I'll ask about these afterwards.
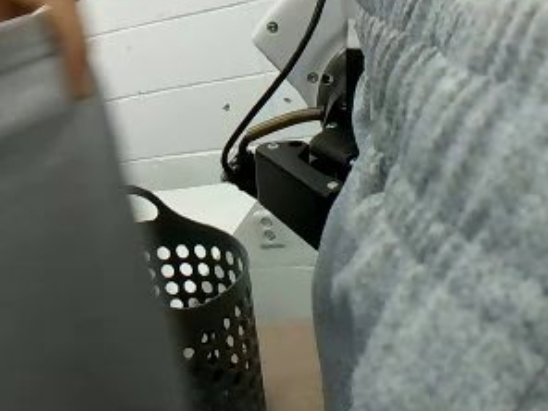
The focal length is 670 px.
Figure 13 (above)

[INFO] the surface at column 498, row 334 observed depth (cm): 7.6
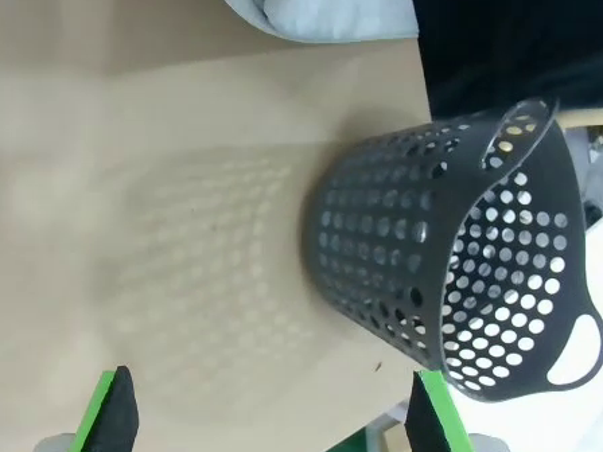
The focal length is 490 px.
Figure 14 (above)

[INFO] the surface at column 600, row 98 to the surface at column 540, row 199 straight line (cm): 16.9
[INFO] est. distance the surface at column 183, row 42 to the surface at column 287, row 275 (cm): 23.9
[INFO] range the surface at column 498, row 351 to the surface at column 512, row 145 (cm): 24.5
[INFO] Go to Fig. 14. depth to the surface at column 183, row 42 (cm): 38.7
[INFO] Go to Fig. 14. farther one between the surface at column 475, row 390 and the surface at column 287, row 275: surface at column 287, row 275
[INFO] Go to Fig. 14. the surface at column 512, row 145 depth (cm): 28.5
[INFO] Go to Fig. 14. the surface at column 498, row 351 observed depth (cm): 44.5
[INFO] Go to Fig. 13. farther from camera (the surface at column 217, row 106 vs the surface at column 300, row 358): surface at column 217, row 106
